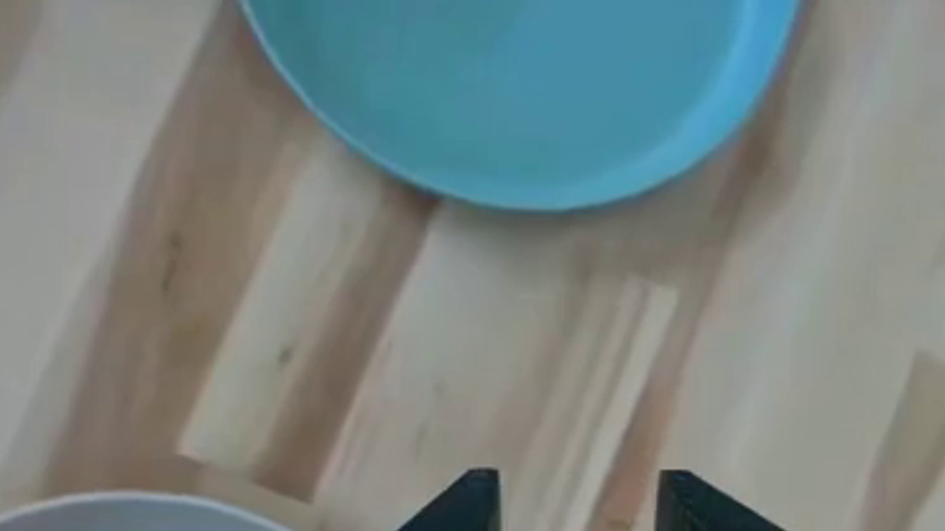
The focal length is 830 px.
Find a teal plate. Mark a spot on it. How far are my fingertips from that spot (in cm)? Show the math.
Where the fingertips would meet: pixel (590, 509), depth ≈ 11.0 cm
Teal plate: pixel (527, 42), depth ≈ 27.6 cm
Forward = object depth - fingertip depth = 27.6 - 11.0 = 16.6 cm
Right of the fingertips ≈ -0.5 cm
Down from the fingertips ≈ -12.7 cm
Total distance = √(forward² + right² + down²) = √(16.6² + (-0.5)² + (-12.7)²) = 20.9 cm
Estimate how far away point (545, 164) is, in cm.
27.5
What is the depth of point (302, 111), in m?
0.262
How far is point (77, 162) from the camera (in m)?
0.248
